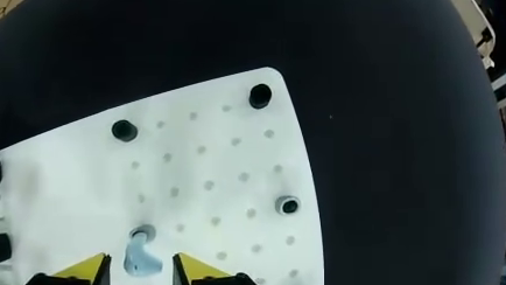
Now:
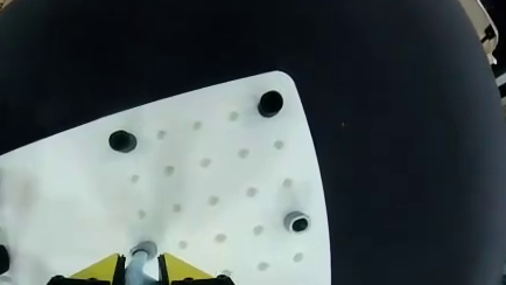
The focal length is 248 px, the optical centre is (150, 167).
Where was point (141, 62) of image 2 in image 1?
[142, 60]
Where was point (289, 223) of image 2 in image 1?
[280, 206]
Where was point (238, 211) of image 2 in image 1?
[231, 195]
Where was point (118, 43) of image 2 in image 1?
[121, 43]
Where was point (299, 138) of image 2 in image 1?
[288, 127]
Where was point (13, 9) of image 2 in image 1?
[20, 11]
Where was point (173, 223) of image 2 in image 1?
[170, 207]
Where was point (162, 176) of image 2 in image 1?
[161, 163]
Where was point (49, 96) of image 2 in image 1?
[55, 91]
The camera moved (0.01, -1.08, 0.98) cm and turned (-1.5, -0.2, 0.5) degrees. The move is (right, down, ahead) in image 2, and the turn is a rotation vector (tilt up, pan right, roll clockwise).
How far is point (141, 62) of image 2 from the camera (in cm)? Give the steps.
Same point in image 1: (142, 60)
Lens distortion: too large to triangulate
Depth by eye ≈ 14.4 cm
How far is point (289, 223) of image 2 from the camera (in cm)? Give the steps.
Same point in image 1: (280, 206)
Lens distortion: too large to triangulate
Depth by eye ≈ 10.3 cm
